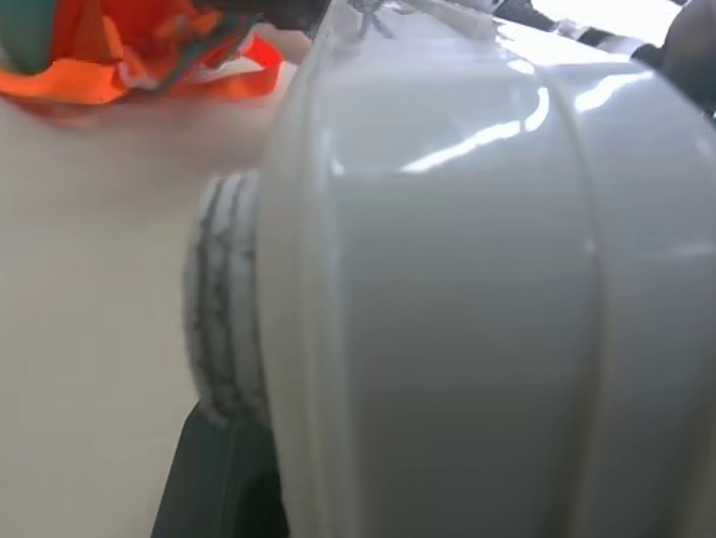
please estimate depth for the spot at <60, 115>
311 millimeters.

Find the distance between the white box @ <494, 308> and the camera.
54 millimeters.

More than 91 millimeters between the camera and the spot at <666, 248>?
No.

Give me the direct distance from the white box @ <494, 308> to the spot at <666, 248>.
18 millimeters.

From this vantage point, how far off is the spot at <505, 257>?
53 millimeters.

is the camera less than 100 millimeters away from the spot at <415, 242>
Yes.

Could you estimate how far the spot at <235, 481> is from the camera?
61 millimeters.

